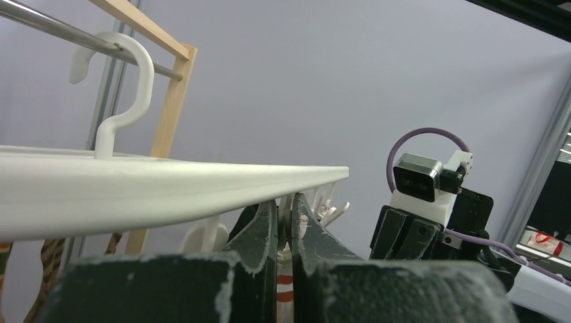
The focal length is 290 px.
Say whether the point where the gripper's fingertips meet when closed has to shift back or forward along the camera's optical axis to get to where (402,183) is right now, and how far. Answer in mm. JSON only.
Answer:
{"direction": "forward", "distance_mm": 150}

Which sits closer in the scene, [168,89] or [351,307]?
[351,307]

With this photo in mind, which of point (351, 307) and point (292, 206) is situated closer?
point (351, 307)

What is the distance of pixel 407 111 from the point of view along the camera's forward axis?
690mm

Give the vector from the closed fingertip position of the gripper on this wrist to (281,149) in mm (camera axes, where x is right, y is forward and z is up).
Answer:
(-19, 535, 49)

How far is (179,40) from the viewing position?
0.635 meters

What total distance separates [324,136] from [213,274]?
26.15 inches

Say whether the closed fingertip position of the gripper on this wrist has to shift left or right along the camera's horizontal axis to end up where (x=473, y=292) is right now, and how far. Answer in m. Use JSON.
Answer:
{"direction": "right", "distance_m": 0.022}

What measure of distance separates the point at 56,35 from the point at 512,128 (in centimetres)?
87.9

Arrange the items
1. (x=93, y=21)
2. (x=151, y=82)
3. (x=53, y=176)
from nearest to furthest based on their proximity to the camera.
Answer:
(x=53, y=176), (x=151, y=82), (x=93, y=21)

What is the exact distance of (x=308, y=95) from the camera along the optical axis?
26.39 inches

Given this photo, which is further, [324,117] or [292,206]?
[324,117]

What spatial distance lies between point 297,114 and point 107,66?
41.5cm

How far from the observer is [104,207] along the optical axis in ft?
0.214

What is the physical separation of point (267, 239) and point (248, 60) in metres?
0.623

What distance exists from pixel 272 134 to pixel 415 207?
0.431m

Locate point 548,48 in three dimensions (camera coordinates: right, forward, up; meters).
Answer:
(0.617, 0.689, 0.272)

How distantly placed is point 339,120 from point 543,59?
51.5 cm

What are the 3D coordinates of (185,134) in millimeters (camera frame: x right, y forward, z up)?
(-239, 664, 65)

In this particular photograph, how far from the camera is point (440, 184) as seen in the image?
0.283m

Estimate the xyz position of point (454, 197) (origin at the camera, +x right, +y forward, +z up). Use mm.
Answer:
(163, 288, -35)

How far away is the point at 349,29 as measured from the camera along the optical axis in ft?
2.147

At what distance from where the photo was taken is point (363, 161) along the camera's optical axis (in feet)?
2.303

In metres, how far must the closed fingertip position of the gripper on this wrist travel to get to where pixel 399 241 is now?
0.183

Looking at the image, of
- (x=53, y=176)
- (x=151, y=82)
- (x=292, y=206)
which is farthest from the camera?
(x=151, y=82)

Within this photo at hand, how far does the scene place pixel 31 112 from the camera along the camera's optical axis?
613 mm

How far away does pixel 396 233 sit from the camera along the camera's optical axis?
286 mm
